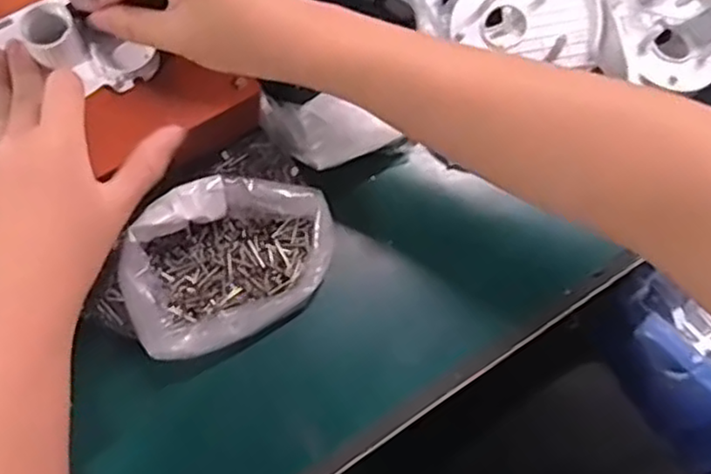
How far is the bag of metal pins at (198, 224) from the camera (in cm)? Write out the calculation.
Endpoints: (116, 265), (329, 265)
Actual size ≈ 11.7 cm
Size in pixels = 329 - 116 = 213 px
Focal length ≈ 700 px
Distance from the camera = focal length · actual size / size in pixels = 700 · 11.7 / 213 = 38.5 cm
